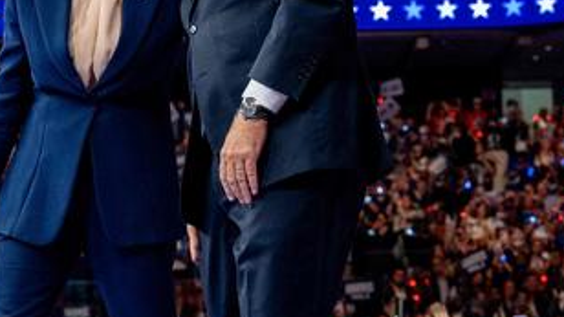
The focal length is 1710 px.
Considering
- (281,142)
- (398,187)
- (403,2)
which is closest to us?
(281,142)

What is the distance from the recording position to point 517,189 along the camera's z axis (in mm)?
18450

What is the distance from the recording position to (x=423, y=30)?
22136 millimetres

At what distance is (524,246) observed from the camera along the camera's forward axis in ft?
52.1

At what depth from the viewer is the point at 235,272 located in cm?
349

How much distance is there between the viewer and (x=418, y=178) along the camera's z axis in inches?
710

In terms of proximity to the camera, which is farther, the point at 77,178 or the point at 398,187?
the point at 398,187

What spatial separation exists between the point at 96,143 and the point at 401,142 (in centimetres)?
1603

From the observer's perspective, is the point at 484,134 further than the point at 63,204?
Yes

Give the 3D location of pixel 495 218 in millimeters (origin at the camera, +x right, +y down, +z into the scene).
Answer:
(2053, 580, 16767)

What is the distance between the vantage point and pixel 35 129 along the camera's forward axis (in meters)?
3.84

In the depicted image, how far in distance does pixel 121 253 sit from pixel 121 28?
506 mm

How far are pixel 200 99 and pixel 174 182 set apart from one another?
0.38m

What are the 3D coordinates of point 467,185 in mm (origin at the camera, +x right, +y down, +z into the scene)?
(1949, 286, 18237)

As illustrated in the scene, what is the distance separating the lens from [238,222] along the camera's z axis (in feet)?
11.1

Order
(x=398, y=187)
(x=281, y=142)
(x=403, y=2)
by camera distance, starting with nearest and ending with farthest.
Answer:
(x=281, y=142) → (x=398, y=187) → (x=403, y=2)

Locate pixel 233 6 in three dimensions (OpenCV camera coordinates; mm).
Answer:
(-98, -309, 3487)

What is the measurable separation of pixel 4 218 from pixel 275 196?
73 centimetres

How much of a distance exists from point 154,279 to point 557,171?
49.4ft

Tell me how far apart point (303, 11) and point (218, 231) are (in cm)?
49

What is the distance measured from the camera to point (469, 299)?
15115mm

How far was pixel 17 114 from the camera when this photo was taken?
3.93 m
